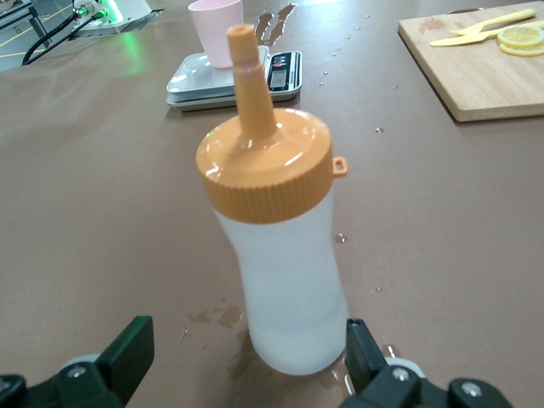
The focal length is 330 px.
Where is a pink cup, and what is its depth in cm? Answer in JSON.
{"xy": [214, 16], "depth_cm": 43.6}
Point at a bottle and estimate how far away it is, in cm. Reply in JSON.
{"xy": [269, 169], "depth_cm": 10.8}
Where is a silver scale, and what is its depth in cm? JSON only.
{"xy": [199, 85], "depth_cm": 47.0}
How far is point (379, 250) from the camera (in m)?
0.27
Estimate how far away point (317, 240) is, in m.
0.13
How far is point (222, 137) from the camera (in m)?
0.12
